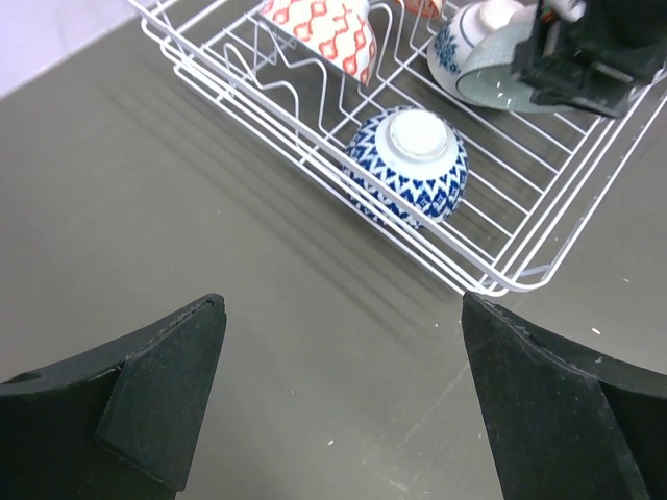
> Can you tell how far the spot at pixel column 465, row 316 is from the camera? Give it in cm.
14 cm.
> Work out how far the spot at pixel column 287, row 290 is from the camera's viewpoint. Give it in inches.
Depth: 14 in.
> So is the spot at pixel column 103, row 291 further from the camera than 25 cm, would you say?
yes
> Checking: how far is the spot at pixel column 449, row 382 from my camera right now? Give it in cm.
It's roughly 34 cm from the lens.
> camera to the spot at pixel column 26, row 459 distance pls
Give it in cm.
I'd estimate 6 cm.
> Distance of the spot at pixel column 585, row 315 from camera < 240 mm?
no
